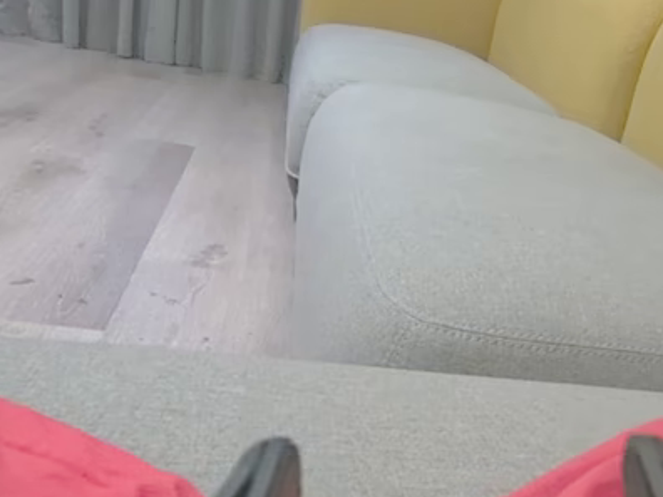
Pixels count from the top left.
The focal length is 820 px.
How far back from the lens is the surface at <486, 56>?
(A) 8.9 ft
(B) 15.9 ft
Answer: (A)
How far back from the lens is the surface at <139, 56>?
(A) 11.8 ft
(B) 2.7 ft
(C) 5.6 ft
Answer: (A)
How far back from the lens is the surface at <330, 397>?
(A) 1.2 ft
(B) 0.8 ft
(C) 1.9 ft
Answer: (A)
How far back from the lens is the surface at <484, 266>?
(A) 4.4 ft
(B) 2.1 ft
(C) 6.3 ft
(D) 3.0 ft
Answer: (B)
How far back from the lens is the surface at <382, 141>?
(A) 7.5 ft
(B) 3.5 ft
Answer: (B)
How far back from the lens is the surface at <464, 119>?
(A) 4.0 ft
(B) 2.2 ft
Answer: (A)
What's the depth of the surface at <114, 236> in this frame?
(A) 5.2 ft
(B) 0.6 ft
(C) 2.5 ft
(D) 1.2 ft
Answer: (A)
